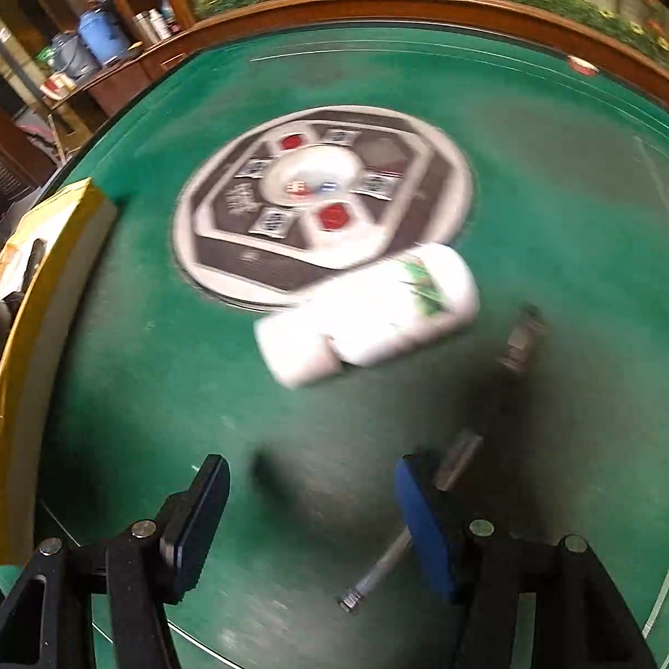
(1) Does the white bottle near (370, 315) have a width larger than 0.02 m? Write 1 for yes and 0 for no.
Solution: 1
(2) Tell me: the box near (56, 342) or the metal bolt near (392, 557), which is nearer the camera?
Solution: metal bolt
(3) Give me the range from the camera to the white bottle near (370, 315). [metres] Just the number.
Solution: 0.117
